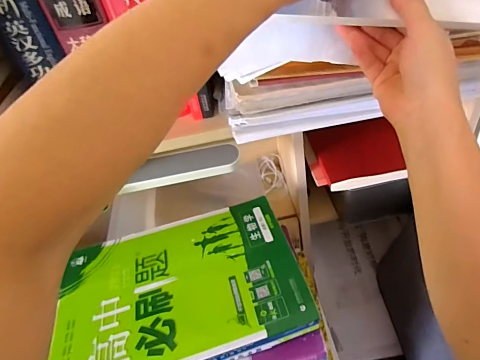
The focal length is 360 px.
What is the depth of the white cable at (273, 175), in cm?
69.2
